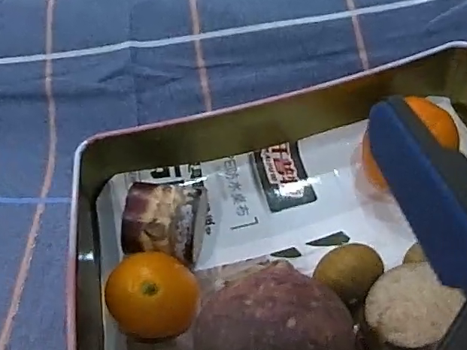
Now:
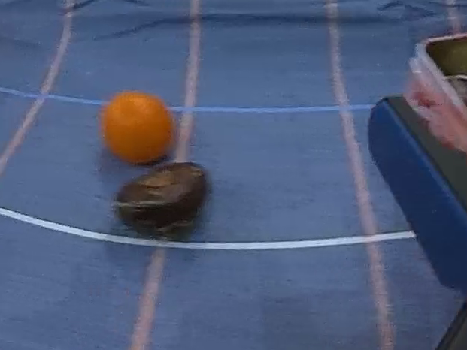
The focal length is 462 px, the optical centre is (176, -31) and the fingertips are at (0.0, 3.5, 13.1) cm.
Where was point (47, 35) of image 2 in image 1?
out of view
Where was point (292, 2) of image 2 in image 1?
[10, 79]
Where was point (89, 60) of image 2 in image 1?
out of view
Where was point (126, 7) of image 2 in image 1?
out of view
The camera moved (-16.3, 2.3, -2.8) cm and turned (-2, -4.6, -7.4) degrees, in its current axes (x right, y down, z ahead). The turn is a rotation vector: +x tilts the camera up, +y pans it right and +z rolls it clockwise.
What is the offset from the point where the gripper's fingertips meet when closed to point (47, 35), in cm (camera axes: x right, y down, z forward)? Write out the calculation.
Match in image 1: out of view, so can't triangulate
Estimated depth ≈ 31.7 cm
Right of the camera ≈ -9.2 cm
Down from the camera ≈ 4.7 cm
From the fingertips = (right, down, depth) − fingertips = (-9.2, 4.7, 31.7) − (0.0, 3.5, 13.1) = (-9.2, 1.2, 18.6) cm
If I closed now, would that point be between the fingertips? no
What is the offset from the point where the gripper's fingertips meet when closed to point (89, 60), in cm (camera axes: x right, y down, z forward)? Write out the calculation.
Match in image 1: out of view, so can't triangulate
Estimated depth ≈ 29.6 cm
Right of the camera ≈ -5.8 cm
Down from the camera ≈ 6.0 cm
From the fingertips = (right, down, depth) − fingertips = (-5.8, 6.0, 29.6) − (0.0, 3.5, 13.1) = (-5.8, 2.5, 16.5) cm
If I closed now, would that point be between the fingertips? no
